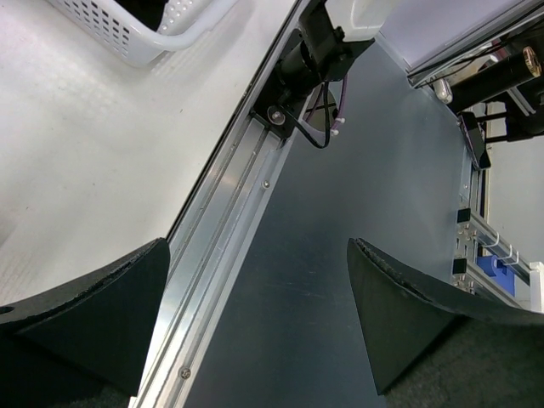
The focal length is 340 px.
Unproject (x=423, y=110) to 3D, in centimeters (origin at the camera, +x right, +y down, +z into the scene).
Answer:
(33.5, -21.2, 72.5)

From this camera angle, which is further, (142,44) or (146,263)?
(142,44)

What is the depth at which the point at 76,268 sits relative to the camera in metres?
0.310

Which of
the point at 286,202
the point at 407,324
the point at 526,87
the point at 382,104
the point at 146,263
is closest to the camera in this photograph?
the point at 407,324

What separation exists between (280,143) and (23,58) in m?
0.307

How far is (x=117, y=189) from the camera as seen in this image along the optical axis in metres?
0.346

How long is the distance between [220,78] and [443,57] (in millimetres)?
494

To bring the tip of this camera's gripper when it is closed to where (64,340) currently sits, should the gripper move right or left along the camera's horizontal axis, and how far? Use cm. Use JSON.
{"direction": "left", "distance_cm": 4.1}

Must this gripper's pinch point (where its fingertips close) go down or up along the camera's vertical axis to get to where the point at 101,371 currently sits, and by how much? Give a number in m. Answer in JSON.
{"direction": "down", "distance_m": 0.027}

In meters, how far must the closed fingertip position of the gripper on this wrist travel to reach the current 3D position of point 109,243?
0.239

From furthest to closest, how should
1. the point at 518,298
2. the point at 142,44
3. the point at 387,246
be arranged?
the point at 518,298
the point at 387,246
the point at 142,44

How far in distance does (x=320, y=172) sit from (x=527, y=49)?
0.526m

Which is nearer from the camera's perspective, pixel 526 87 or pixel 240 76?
pixel 240 76

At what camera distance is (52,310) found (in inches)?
2.91

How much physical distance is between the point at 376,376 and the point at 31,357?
0.099 meters

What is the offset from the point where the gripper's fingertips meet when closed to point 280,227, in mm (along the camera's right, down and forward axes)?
(18, 9, 297)

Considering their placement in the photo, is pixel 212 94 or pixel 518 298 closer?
pixel 212 94

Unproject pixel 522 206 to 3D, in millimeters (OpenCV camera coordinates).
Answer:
(1679, -5, 2199)

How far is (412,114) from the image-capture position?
69.8 centimetres

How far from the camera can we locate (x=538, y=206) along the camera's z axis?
2120mm

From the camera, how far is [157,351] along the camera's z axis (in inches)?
13.03

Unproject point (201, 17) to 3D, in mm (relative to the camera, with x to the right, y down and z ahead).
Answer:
(-66, -183, 319)

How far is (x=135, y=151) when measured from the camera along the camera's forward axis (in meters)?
0.364

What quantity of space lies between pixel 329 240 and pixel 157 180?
0.837ft

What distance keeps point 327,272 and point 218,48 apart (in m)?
0.347

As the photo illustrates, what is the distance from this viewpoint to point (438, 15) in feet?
2.084

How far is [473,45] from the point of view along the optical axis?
62.9 cm
